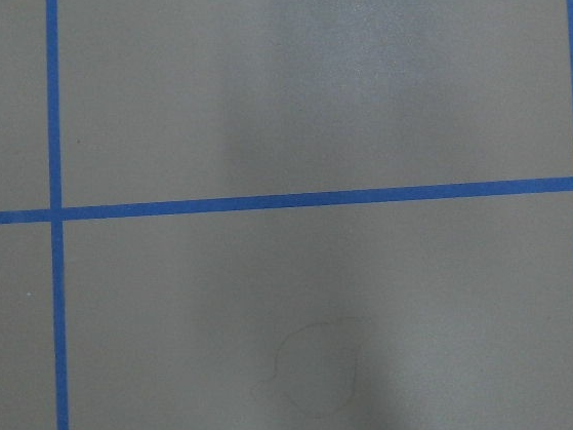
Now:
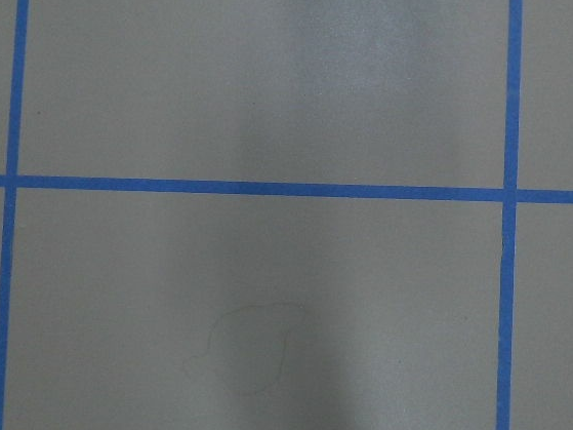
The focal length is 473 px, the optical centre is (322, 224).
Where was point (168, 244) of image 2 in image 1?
[224, 266]
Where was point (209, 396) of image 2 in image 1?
[281, 421]
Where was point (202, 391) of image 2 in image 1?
[273, 417]
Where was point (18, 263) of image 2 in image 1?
[72, 298]
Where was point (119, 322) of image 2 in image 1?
[180, 351]
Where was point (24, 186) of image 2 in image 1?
[69, 219]
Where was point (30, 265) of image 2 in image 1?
[83, 299]
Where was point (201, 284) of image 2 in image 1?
[262, 305]
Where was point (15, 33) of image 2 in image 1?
[47, 61]
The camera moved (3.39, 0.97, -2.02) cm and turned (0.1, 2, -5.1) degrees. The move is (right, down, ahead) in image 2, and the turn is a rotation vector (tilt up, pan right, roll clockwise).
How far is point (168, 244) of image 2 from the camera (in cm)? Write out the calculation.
Same point in image 1: (224, 266)
Lens distortion: small
With the camera's turn undone = (224, 266) rotated by (-0.1, -2, 5.1) degrees = (203, 257)
Shift in x = 203 - 168 = 35 px
Pixels from centre = 203 - 322 = -119 px
Depth = (focal length * move right - pixels from centre * move ahead) / shift = (473 * 3.39 - (-119) * (-2.02)) / 35 = (1603.47 - 240.38) / 35 = 1363.09 / 35 = 38.9 cm
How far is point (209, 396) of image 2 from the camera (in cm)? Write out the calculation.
Same point in image 1: (281, 421)
Lens distortion: small
With the camera's turn undone = (281, 421) rotated by (-0.1, -2, 5.1) degrees = (247, 418)
Shift in x = 247 - 209 = 38 px
Pixels from centre = 247 - 322 = -75 px
Depth = (focal length * move right - pixels from centre * move ahead) / shift = (473 * 3.39 - (-75) * (-2.02)) / 38 = (1603.47 - 151.5) / 38 = 1451.97 / 38 = 38.2 cm
